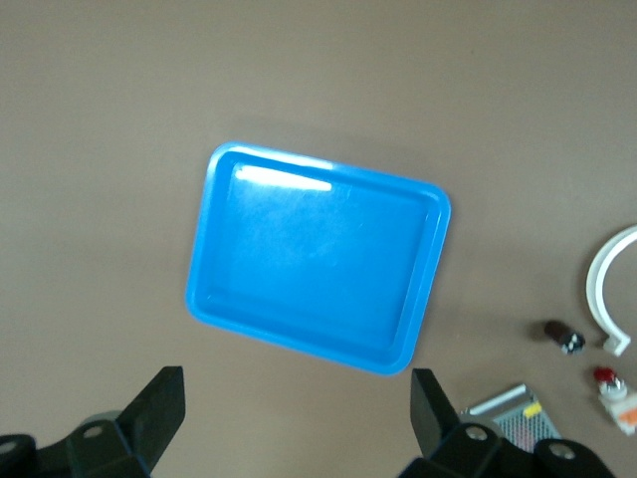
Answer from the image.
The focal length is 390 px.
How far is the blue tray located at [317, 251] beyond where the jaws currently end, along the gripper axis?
39.3 cm
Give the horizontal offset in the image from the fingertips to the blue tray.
right by 0.3 cm
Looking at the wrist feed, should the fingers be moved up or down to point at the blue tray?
up
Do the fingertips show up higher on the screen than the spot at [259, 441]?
yes
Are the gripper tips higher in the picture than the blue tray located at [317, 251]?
no
